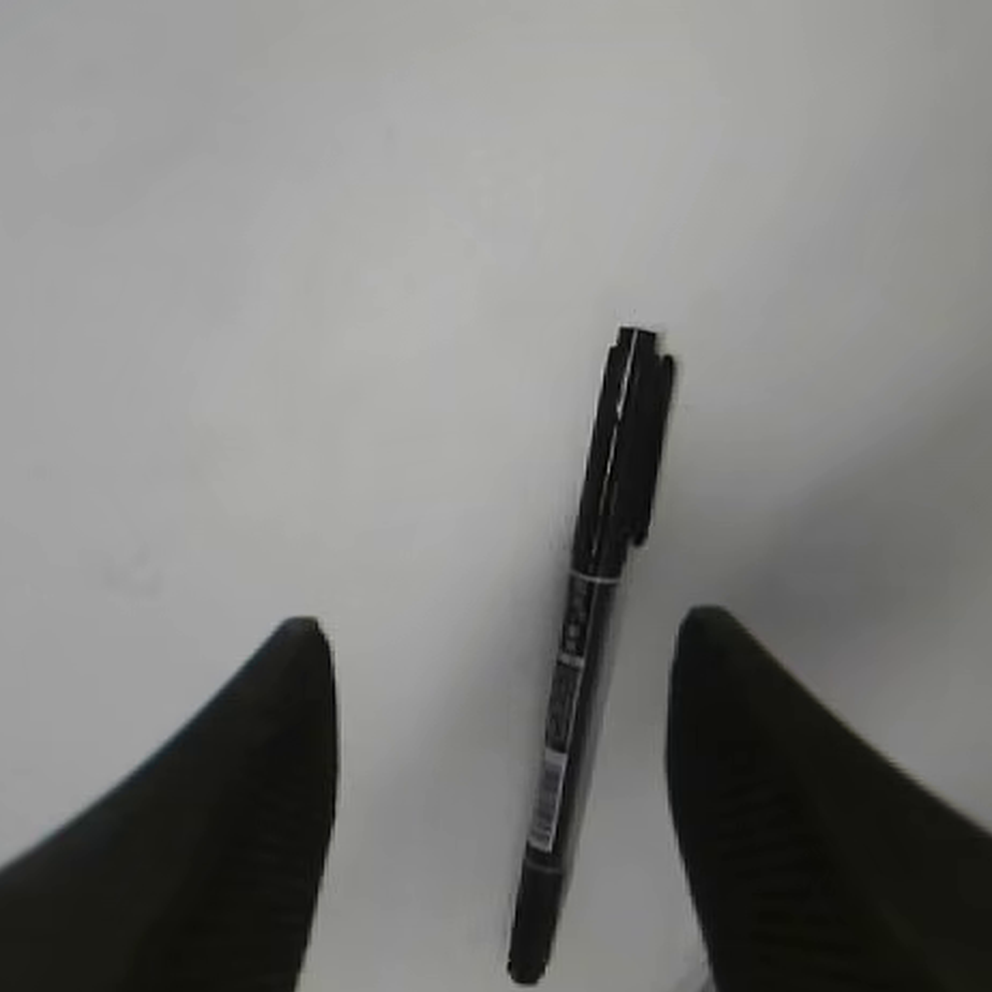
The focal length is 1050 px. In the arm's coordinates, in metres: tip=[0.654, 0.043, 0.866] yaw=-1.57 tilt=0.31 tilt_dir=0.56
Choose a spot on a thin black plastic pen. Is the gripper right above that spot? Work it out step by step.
Thin black plastic pen: at (593, 645)
Spot straight below the gripper: (571, 534)
Offset right in the image ≈ 0.005 m
Offset up in the image ≈ -0.022 m
Image right, in the arm's axes = (cos(yaw), sin(yaw)) = (cos(-1.57), sin(-1.57)) = (0.001, -1.000)
Image up, in the arm's axes = (-sin(yaw), cos(yaw)) = (1.000, 0.001)
Move = offset right × image right + offset up × image up = 0.005 × (0.001, -1.000) + (-0.022) × (1.000, 0.001) = (-0.022, -0.005) m
New position = tip + move = (0.654, 0.043) + (-0.022, -0.005) = (0.632, 0.038) m
Length of the move = √((-0.022)² + (-0.005)²) = 0.023 m
Lined up (within 0.02 m)? 0.023 ≥ 0.02, so no
